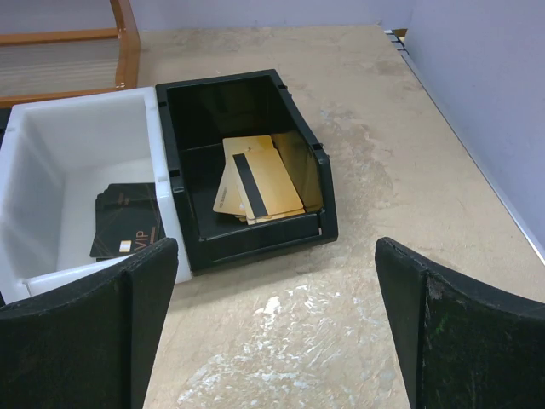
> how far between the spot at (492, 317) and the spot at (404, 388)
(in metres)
Approximately 0.198 metres.
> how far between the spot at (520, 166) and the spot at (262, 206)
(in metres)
Approximately 0.283 metres.
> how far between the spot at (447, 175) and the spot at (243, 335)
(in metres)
Approximately 0.271 metres.
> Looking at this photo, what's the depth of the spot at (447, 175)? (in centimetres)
It's 36.1 centimetres away.
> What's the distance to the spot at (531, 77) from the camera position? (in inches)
That's 13.3 inches.
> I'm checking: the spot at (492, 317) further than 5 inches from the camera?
no
